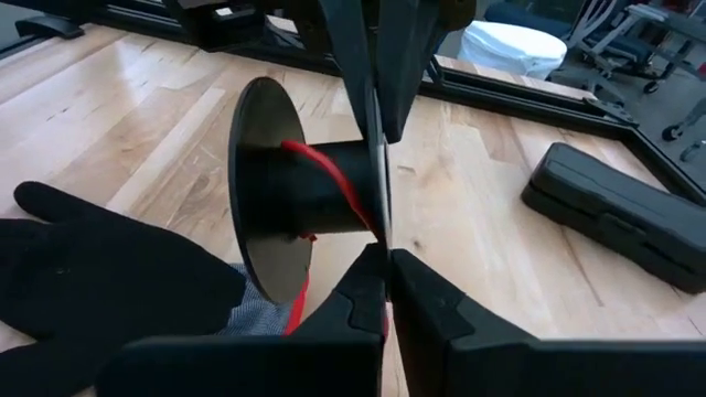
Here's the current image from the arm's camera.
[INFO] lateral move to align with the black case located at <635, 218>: Right by 8.6 inches
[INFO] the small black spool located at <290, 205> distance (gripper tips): 1.4 inches
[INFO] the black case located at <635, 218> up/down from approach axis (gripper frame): Down by 2.3 inches
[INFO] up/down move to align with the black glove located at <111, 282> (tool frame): Down by 2.0 inches
